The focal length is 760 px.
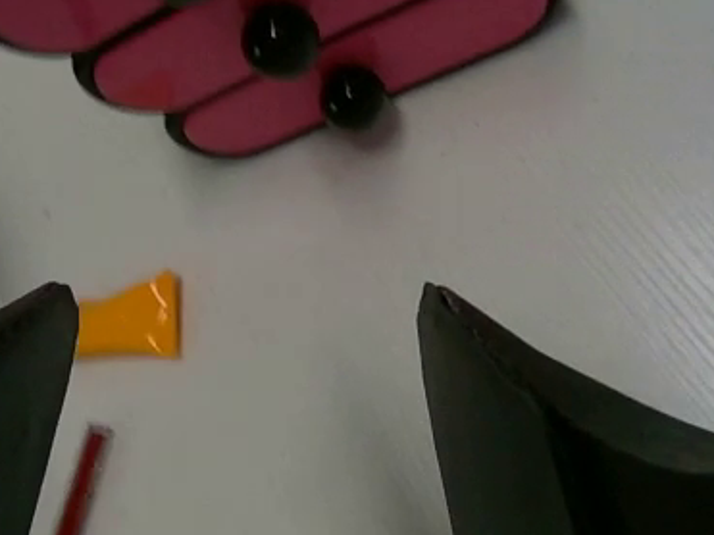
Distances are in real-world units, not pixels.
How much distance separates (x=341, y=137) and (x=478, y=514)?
10.97 inches

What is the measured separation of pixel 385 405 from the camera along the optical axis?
12.94 inches

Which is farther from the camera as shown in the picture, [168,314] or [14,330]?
[168,314]

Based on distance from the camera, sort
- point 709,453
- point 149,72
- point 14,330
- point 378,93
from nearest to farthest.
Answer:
point 709,453 < point 14,330 < point 149,72 < point 378,93

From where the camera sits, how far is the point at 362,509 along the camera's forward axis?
0.322 metres

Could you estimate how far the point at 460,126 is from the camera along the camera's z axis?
0.342 metres

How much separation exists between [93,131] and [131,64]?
0.192 meters

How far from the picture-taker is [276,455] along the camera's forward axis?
34.9 cm

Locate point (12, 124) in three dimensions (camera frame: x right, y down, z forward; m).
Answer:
(-0.252, -0.105, 0.523)

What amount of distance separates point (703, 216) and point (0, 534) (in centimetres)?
25.7

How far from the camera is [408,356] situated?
0.328 meters

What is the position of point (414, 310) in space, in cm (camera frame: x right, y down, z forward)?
(2.4, 1.8, 33.2)

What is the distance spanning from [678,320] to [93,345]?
29.1 centimetres

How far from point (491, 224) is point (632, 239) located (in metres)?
0.056

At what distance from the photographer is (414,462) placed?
31.7cm

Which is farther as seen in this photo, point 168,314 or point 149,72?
point 168,314

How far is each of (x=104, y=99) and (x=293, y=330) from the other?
0.137 metres

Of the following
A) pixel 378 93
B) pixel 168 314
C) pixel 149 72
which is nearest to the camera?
pixel 149 72

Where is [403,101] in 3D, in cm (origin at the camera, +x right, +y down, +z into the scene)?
(2.2, -8.0, 36.1)

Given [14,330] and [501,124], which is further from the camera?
[501,124]

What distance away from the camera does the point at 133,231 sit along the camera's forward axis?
431mm

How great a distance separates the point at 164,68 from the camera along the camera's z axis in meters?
0.304

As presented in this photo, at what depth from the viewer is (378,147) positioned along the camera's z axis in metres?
0.361
